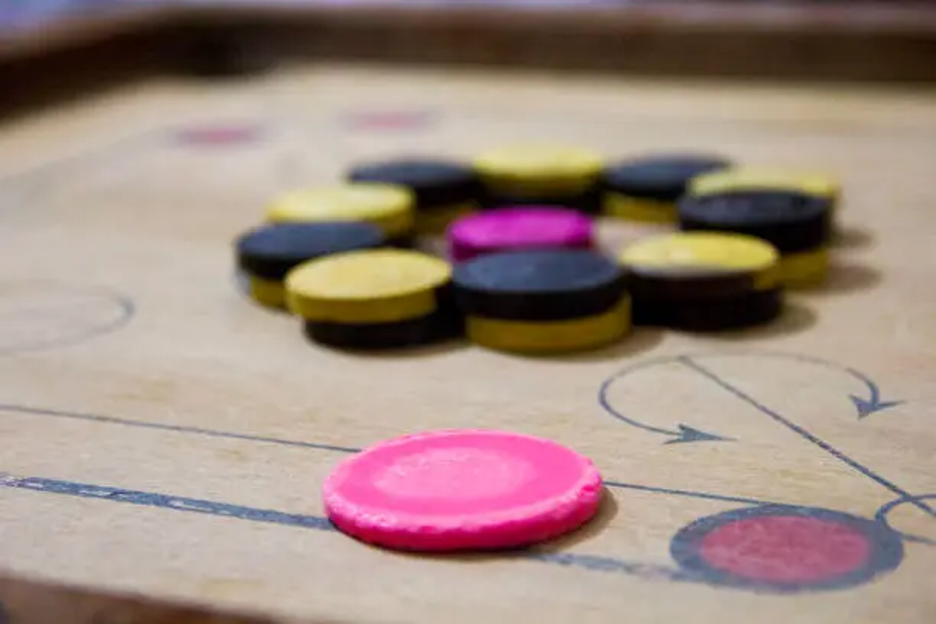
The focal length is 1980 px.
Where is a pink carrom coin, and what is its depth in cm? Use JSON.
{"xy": [462, 491], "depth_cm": 29.4}
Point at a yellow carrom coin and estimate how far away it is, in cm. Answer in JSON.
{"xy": [367, 286], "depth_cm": 37.3}
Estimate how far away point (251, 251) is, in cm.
40.2
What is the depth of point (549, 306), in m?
0.363
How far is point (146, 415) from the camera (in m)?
0.337
